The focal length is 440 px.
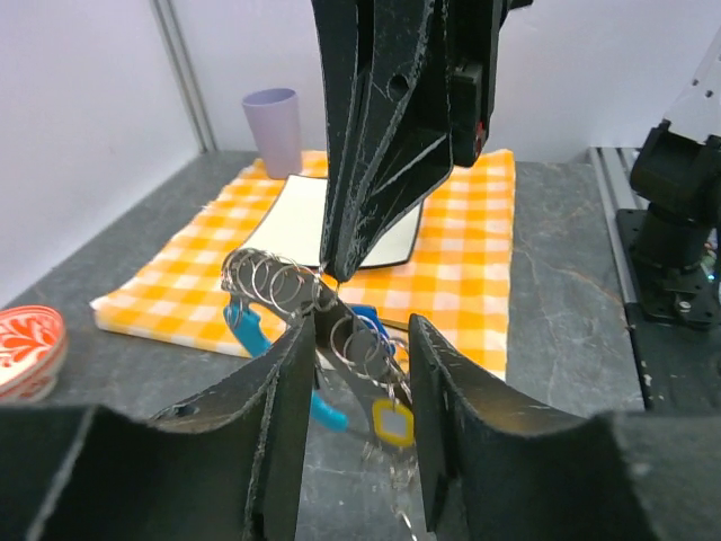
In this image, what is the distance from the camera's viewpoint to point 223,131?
88.8 cm

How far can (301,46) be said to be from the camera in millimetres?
743

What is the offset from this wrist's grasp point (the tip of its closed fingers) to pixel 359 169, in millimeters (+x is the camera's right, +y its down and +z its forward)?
(-1, -59, 26)

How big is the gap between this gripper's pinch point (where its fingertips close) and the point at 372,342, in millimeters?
30

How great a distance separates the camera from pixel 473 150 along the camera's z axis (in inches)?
8.12

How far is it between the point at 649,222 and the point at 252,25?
2.215ft

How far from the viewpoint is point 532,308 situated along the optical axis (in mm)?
453

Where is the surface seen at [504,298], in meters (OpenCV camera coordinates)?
(0.142, 0.027, 0.457)

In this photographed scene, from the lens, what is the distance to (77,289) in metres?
0.550

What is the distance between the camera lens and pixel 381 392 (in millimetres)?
181

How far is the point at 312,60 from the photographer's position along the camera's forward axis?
755 millimetres

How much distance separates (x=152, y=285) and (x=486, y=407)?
53.2 centimetres

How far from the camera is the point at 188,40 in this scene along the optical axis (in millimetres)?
790

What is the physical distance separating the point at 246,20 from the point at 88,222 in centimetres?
42.0

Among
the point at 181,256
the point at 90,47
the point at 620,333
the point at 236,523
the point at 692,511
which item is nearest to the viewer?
the point at 692,511

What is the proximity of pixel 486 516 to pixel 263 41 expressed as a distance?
84.0 centimetres

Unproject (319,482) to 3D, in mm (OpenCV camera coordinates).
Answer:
(-36, 159, 332)

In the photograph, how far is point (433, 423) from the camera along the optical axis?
0.100 metres

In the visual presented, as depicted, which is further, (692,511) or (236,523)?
(236,523)

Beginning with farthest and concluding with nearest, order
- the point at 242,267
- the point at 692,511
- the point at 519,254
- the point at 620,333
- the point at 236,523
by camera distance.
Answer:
the point at 519,254
the point at 620,333
the point at 242,267
the point at 236,523
the point at 692,511

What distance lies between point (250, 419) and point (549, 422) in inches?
1.85

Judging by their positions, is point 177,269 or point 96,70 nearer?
point 177,269

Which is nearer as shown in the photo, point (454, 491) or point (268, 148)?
point (454, 491)

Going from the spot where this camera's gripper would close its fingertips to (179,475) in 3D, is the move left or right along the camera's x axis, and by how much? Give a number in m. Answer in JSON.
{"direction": "left", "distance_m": 0.019}

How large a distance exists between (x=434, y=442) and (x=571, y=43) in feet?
2.352

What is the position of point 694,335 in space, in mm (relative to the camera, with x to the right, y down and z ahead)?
(303, 58, 404)

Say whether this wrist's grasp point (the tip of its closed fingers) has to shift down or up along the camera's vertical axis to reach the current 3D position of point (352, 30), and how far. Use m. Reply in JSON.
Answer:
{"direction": "up", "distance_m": 0.107}
